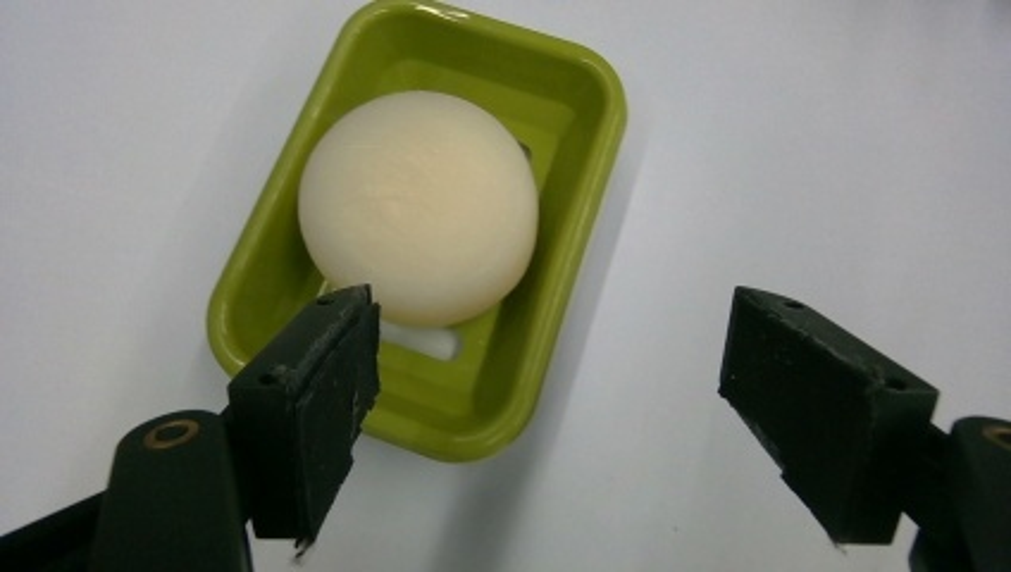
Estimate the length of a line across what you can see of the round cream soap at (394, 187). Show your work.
Physical span ~ 6.5 cm
Endpoints: (323, 140), (522, 272)
Span in pixels = sqrt((522 - 323)**2 + (272 - 140)**2) = 239 px
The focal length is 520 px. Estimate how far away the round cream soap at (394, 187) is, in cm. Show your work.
Depth = focal length * physical span / span in pixels = 520 * 6.5 / 239 = 14.1 cm
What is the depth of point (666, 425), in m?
0.168
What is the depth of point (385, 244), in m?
0.134
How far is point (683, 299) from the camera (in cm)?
17.8
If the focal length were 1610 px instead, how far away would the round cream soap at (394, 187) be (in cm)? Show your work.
Depth = focal length * physical span / span in pixels = 1610 * 6.5 / 239 = 43.8 cm
